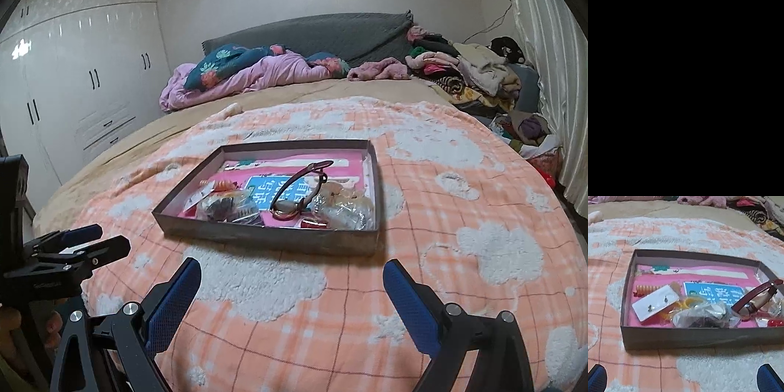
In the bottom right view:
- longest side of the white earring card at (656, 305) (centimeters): 7
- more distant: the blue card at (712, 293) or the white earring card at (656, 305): blue card
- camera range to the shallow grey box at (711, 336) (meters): 0.22
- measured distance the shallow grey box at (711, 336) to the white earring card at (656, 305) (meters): 0.09
